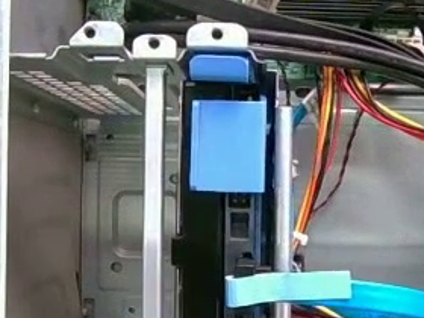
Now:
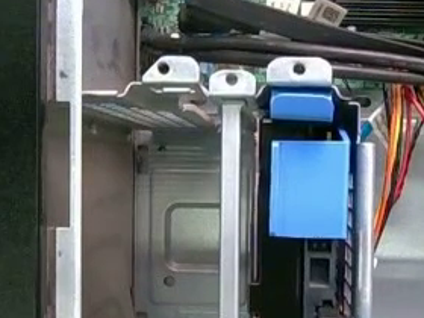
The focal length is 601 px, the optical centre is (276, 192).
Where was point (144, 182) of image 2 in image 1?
[92, 169]
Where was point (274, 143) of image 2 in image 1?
[195, 102]
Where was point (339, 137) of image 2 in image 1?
[258, 98]
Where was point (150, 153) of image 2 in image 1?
[98, 142]
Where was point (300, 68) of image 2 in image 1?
[218, 33]
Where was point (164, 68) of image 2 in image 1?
[90, 33]
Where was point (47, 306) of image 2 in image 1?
out of view
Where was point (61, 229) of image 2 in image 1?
out of view
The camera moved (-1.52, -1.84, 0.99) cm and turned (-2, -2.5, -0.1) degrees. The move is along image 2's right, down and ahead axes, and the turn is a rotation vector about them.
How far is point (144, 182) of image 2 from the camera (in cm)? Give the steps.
Match in image 1: (92, 169)
Lens distortion: small
With the camera's turn undone = (92, 169) rotated by (2, 2.5, 0.1) degrees = (120, 148)
Shift in y = 148 - 182 = -34 px
Pixels from centre = 148 - 192 = -44 px
Depth = (focal length · move down - pixels from centre · move ahead) / shift = (601 · (-1.84) - (-44) · 0.99) / (-34) = (-1105.84 - (-43.56)) / (-34) = -1062.28 / (-34) = 31.2 cm
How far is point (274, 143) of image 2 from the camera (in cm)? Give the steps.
Match in image 1: (195, 102)
Lens distortion: small
With the camera's turn undone = (195, 102) rotated by (2, 2.5, 0.1) degrees = (221, 81)
Shift in y = 81 - 143 = -62 px
Pixels from centre = 81 - 192 = -111 px
Depth = (focal length · move down - pixels from centre · move ahead) / shift = (601 · (-1.84) - (-111) · 0.99) / (-62) = (-1105.84 - (-109.89)) / (-62) = -995.95 / (-62) = 16.1 cm
